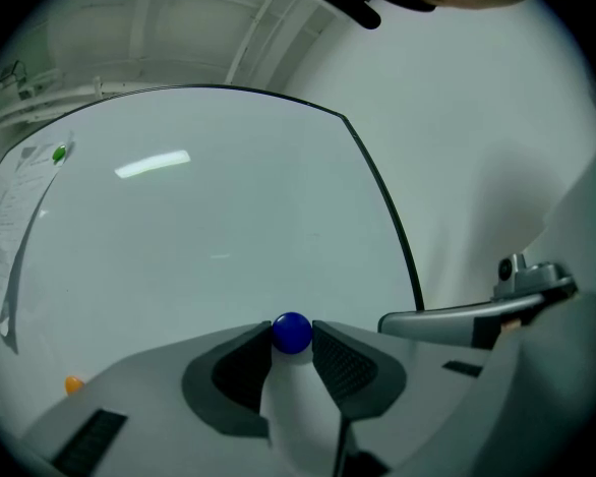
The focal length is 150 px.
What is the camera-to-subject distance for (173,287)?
0.085m

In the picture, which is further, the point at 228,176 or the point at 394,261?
the point at 394,261

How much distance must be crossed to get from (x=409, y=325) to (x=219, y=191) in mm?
177

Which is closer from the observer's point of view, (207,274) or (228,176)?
(207,274)

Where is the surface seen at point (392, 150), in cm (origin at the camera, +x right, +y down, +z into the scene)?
(22.3, -21.0, 30.7)

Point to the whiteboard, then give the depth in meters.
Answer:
[199, 229], 0.108 meters

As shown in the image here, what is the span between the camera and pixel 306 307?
11.4cm

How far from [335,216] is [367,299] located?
93 millimetres

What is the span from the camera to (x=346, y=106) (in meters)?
0.409

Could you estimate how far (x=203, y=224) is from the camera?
11.1 centimetres

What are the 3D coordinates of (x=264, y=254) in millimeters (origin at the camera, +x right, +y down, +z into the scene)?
(-26, 13, 120)

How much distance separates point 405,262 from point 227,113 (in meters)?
0.330

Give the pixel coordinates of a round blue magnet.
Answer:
(290,332)

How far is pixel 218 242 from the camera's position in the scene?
110 millimetres

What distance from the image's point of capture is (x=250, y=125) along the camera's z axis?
0.604 ft

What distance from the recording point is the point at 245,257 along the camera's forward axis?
0.372ft

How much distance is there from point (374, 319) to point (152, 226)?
216mm

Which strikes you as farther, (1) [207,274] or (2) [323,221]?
(2) [323,221]

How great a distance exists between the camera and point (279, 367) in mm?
88
